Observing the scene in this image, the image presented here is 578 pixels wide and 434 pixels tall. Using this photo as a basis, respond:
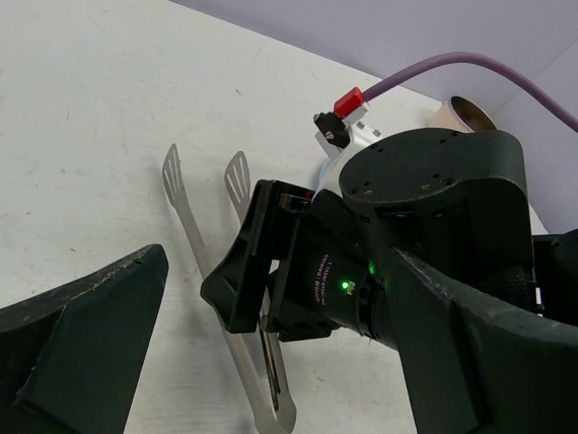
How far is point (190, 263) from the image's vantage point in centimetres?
36.3

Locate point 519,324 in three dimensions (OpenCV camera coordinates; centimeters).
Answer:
(4.3, 2.0, 7.5)

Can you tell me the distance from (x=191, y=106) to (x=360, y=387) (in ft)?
1.186

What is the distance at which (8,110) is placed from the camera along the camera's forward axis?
0.364 metres

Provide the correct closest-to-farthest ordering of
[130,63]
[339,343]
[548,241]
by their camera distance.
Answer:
[548,241] → [339,343] → [130,63]

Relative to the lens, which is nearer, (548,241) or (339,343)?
(548,241)

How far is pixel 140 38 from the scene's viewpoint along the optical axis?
50.7 cm

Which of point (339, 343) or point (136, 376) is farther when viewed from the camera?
point (339, 343)

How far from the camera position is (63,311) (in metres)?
0.085

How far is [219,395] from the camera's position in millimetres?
311

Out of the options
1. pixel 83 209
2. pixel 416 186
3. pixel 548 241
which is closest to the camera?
pixel 416 186

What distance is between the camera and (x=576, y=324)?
15.9cm

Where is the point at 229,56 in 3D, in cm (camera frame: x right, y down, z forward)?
(-8.6, -23.4, 57.5)

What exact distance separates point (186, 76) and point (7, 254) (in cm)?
30.6

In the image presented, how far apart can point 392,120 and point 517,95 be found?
1.231 ft

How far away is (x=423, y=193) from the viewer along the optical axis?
0.141 metres

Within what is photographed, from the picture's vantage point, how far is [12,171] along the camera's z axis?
0.334 m

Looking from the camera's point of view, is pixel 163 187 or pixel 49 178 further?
pixel 163 187

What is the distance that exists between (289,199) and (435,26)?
631mm

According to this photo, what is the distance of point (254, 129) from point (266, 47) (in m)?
0.205

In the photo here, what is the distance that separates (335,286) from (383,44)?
0.628 m

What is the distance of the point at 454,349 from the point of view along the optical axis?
8.7cm

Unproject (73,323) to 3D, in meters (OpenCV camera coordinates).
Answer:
(-0.048, 0.024, 0.088)
